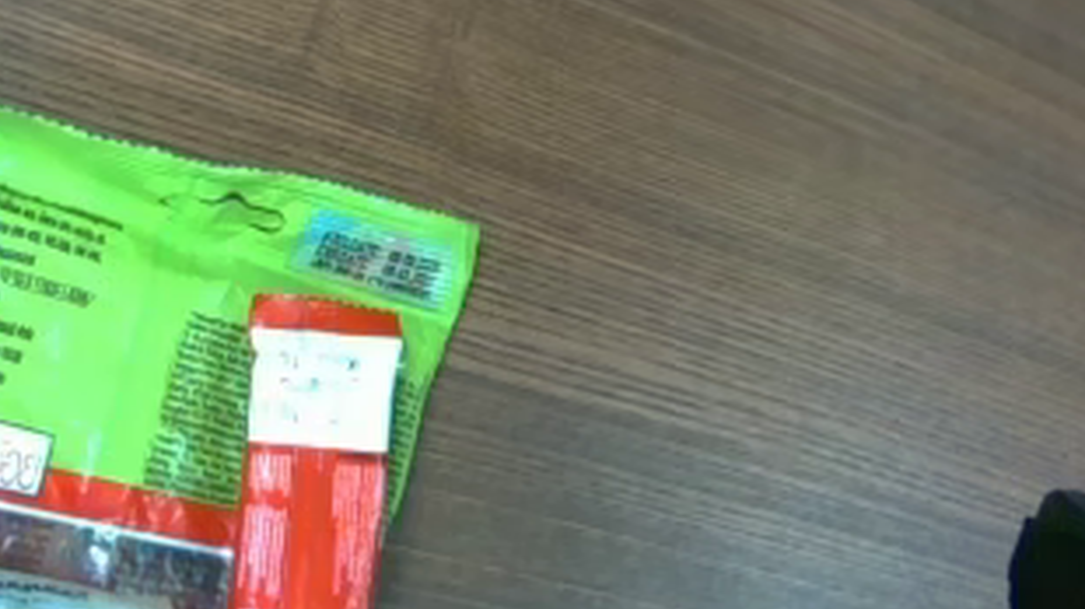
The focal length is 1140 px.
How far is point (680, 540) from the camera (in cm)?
30.3
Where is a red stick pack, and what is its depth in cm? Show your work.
Position in the image: (323, 383)
Edge pixels: (239, 538), (375, 550)
Apparent size = sqrt((375 - 239)^2 + (550 - 538)^2) = 137 px
Real size: about 2.8 cm
Depth = focal length * real size / apparent size = 1140 * 2.8 / 137 = 23.3 cm
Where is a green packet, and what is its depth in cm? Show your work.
Position in the image: (50, 257)
Edge pixels: (80, 520), (169, 156)
Apparent size = sqrt((169 - 80)^2 + (520 - 156)^2) = 375 px
Real size: about 7.7 cm
Depth = focal length * real size / apparent size = 1140 * 7.7 / 375 = 23.4 cm
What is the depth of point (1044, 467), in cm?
35.6
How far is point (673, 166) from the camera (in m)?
0.323
